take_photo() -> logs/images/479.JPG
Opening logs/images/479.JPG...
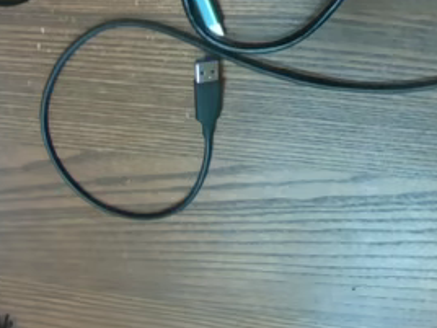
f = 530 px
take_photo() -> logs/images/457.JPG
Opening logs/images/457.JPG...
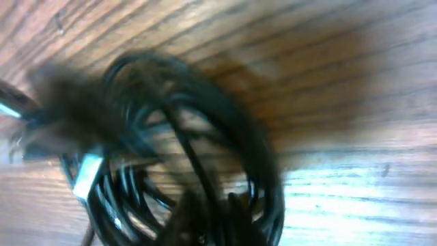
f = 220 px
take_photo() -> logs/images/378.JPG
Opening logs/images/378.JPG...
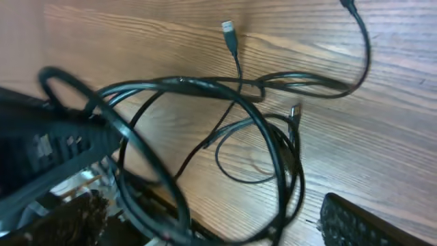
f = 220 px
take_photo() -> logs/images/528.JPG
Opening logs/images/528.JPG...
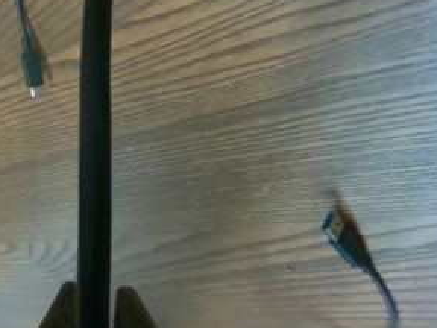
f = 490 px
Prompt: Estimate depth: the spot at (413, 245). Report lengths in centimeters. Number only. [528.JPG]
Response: 31.0

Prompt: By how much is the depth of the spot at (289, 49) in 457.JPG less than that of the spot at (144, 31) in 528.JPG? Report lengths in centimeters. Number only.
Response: 20.2

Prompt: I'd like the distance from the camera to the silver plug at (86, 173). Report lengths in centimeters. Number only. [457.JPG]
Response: 11.1

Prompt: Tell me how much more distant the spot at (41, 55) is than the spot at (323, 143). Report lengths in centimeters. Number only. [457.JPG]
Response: 3.8

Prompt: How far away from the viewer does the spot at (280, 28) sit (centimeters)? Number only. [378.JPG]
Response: 29.1

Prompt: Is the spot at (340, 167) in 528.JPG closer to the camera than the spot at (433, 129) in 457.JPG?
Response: nope

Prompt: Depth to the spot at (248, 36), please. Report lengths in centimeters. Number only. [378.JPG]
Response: 31.7

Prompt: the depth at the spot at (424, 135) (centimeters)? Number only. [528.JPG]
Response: 26.6

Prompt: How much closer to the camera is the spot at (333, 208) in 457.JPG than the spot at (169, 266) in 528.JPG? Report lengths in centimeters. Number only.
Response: 32.0

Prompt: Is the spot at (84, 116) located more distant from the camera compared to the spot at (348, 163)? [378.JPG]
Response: nope

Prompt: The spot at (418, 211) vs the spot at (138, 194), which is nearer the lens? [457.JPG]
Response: spot at (418, 211)

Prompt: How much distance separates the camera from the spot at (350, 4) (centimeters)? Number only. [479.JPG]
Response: 25.8

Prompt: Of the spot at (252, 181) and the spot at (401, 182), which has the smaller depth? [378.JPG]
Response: spot at (401, 182)

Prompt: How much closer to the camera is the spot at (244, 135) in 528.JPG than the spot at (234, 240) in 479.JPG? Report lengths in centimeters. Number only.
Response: 4.8

